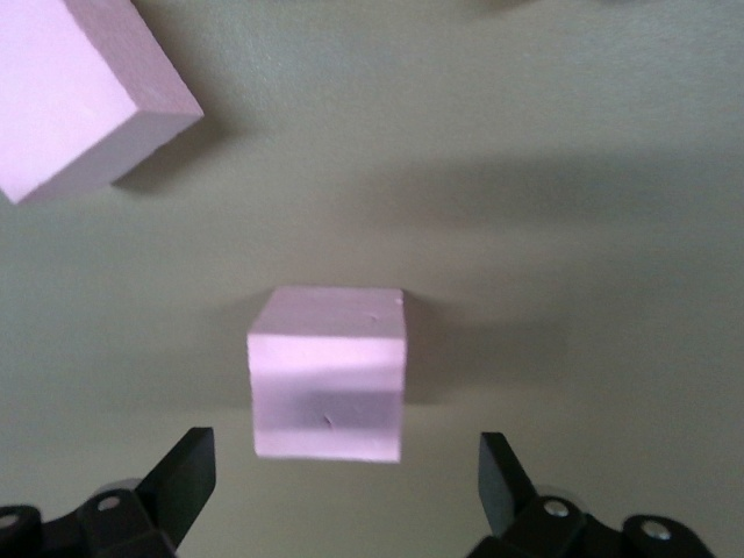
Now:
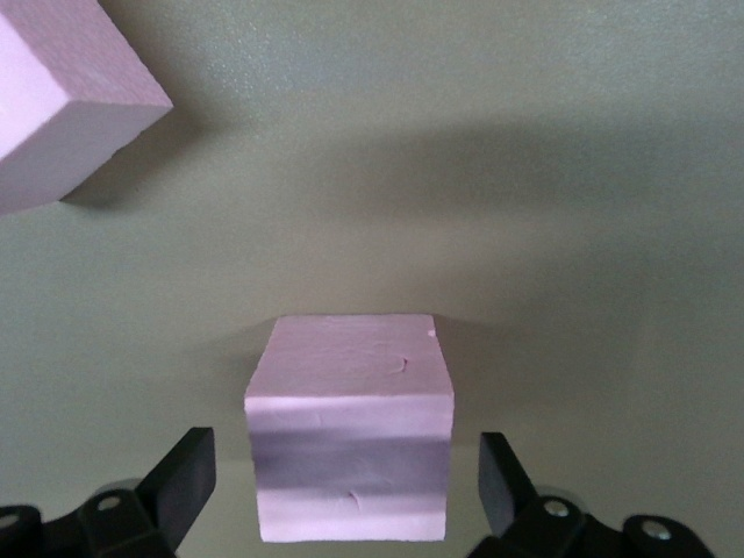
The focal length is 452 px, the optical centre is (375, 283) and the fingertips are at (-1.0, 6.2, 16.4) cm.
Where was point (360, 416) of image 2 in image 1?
[335, 353]
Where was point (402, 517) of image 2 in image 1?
[366, 440]
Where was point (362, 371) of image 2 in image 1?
[339, 323]
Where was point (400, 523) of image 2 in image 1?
[364, 445]
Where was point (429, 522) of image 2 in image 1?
[387, 445]
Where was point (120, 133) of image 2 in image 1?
[164, 134]
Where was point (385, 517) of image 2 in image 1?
[352, 439]
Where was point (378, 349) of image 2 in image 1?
[354, 309]
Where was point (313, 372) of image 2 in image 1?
[301, 322]
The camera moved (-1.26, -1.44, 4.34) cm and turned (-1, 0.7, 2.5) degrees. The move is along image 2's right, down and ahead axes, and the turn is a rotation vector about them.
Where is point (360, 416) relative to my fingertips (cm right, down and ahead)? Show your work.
In image 1: (335, 353)
Lens distortion: small
With the camera's turn undone = (335, 353) rotated by (1, -0.7, -2.5) degrees = (332, 347)
Parallax in y = 347 - 416 = -69 px
Pixels from centre = 347 - 283 = 64 px
Depth = (focal length * move down - pixels from centre * move ahead) / parallax = (452 * (-1.44) - 64 * 4.34) / (-69) = (-650.88 - 277.76) / (-69) = -928.64 / (-69) = 13.5 cm
Right of the camera = (x - centre x) * depth / focal length = (360 - 375) * 13.5 / 452 = -0.4 cm
Down from the camera = (y - centre y) * depth / focal length = (416 - 283) * 13.5 / 452 = 4.0 cm
From the fingertips = (right, down, depth) - fingertips = (-0.4, 4.0, 13.5) - (-1.0, 6.2, 16.4) = (0.6, -2.2, -2.9) cm
Between the fingers? no
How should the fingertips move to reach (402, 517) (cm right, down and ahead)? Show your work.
In image 1: (366, 440)
Lens distortion: small
With the camera's turn undone = (366, 440) rotated by (1, -0.7, -2.5) degrees = (367, 432)
Parallax in y = 432 - 517 = -85 px
Pixels from centre = 432 - 283 = 149 px
Depth = (focal length * move down - pixels from centre * move ahead) / parallax = (452 * (-1.44) - 149 * 4.34) / (-85) = (-650.88 - 646.66) / (-85) = -1297.54 / (-85) = 15.3 cm
Right of the camera = (x - centre x) * depth / focal length = (402 - 375) * 15.3 / 452 = 0.9 cm
Down from the camera = (y - centre y) * depth / focal length = (517 - 283) * 15.3 / 452 = 7.9 cm
From the fingertips = (right, down, depth) - fingertips = (0.9, 7.9, 15.3) - (-1.0, 6.2, 16.4) = (1.9, 1.7, -1.1) cm
Between the fingers? maybe
